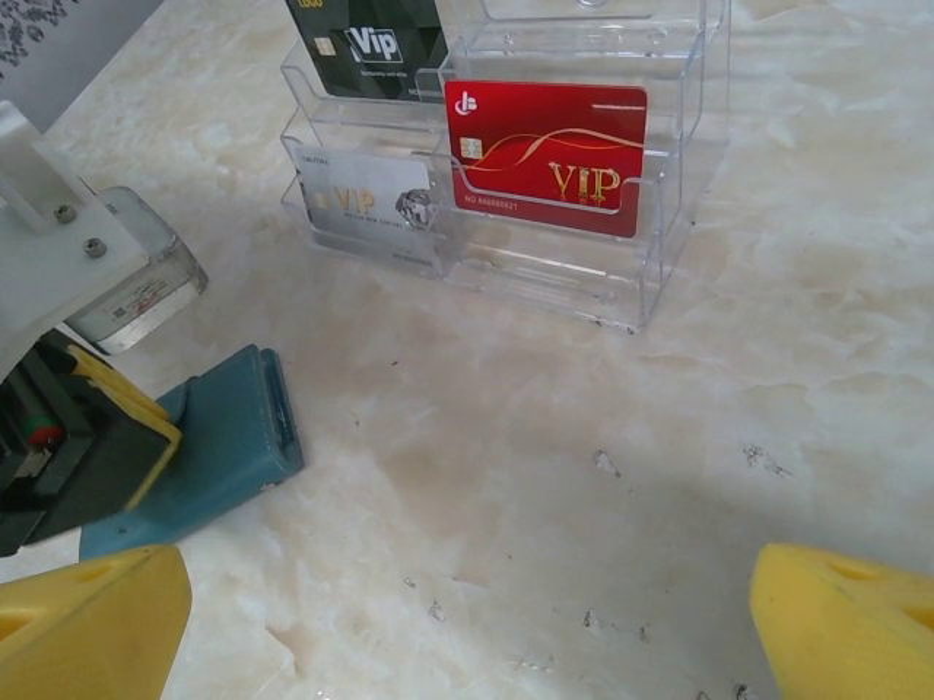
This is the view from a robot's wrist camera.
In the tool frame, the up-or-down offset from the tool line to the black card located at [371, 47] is 8.6 centimeters up.
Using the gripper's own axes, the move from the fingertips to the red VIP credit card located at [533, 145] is 2.6 centimeters right, 4.9 centimeters up and 16.9 centimeters forward.
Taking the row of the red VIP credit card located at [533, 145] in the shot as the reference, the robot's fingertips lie below it.
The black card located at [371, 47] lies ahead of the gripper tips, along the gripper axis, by 23.3 centimeters.
